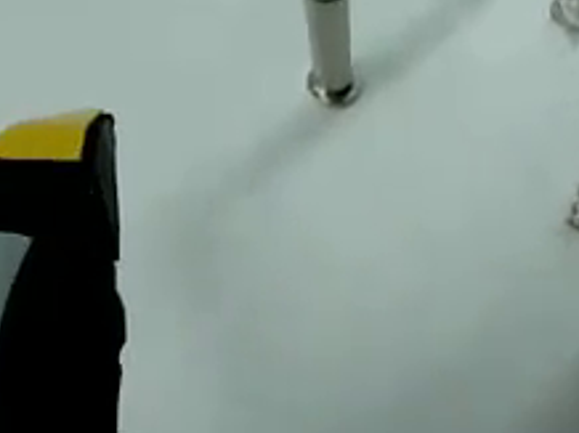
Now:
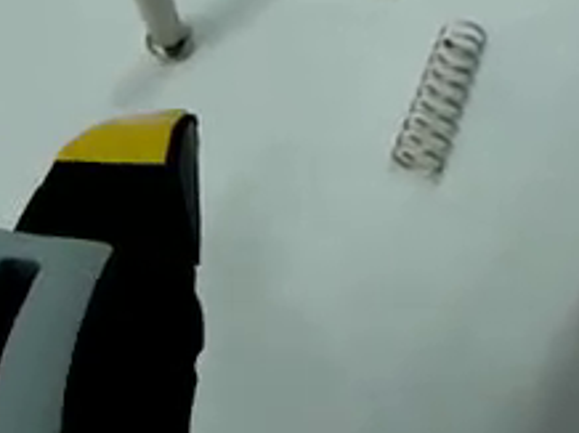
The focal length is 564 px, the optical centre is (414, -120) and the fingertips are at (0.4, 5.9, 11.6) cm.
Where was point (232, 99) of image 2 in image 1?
[402, 150]
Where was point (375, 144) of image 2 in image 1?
[548, 205]
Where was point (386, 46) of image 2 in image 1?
[559, 101]
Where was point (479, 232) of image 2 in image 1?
out of view
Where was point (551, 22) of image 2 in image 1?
out of view
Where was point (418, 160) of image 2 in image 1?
out of view
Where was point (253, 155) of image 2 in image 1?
[427, 210]
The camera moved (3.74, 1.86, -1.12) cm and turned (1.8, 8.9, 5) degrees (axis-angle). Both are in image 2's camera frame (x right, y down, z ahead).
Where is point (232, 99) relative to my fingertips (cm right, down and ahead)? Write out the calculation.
In image 1: (402, 150)
Lens distortion: too large to triangulate
Depth by eye ~ 16.3 cm
Right of the camera ~ -5.8 cm
Down from the camera ~ 7.0 cm
From the fingertips = (right, down, depth) - fingertips = (-5.8, 7.0, 16.3) - (0.4, 5.9, 11.6) = (-6.2, 1.1, 4.7) cm
Between the fingers? no
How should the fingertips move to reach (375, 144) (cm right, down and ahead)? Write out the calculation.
In image 1: (548, 205)
Lens distortion: too large to triangulate
Depth by eye ~ 15.7 cm
Right of the camera ~ -1.2 cm
Down from the camera ~ 8.0 cm
From the fingertips = (right, down, depth) - fingertips = (-1.2, 8.0, 15.7) - (0.4, 5.9, 11.6) = (-1.6, 2.1, 4.1) cm
Between the fingers? no
